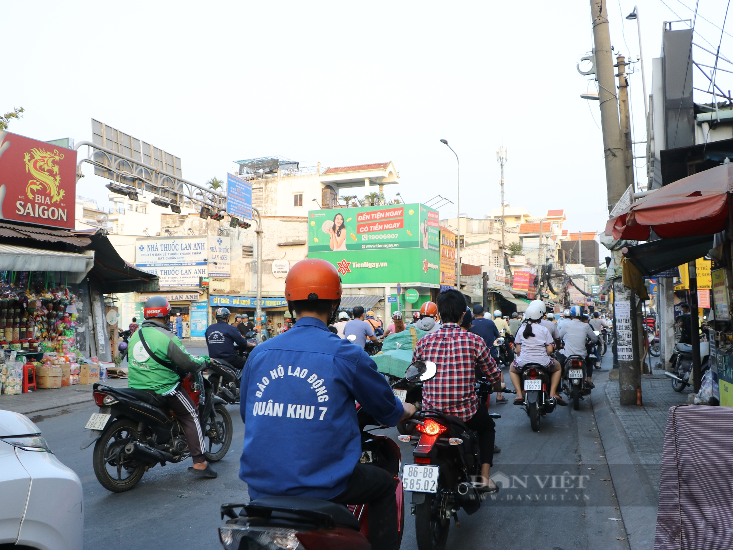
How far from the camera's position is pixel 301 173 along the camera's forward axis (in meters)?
47.5

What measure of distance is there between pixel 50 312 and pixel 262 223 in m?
26.4

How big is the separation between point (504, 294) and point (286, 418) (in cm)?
4253

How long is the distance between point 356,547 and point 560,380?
7.75 metres

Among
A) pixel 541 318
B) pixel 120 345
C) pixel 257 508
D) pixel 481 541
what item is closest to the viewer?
pixel 257 508

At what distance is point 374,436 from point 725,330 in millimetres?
5343

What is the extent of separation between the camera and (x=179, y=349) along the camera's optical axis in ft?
18.3

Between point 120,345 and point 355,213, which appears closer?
point 120,345

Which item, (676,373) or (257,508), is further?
(676,373)

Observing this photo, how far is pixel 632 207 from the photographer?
5.24 m

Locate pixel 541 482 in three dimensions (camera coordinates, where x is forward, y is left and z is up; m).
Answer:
(5.95, -1.74, -2.07)

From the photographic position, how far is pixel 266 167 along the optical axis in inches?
1930

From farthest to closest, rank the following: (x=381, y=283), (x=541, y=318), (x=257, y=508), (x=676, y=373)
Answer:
(x=381, y=283), (x=676, y=373), (x=541, y=318), (x=257, y=508)

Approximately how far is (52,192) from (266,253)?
26.0 m

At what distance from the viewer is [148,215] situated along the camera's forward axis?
4844cm

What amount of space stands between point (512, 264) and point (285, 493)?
54221 millimetres

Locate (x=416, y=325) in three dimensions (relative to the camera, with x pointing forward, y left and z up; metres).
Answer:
(10.32, -0.87, -0.87)

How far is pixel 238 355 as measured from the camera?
1016 centimetres

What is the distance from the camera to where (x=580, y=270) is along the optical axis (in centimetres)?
7306

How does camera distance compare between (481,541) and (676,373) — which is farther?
(676,373)

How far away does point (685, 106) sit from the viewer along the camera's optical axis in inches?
414

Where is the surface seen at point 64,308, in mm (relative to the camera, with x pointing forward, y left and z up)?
(14656, 7393, -821)

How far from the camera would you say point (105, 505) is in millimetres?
5152
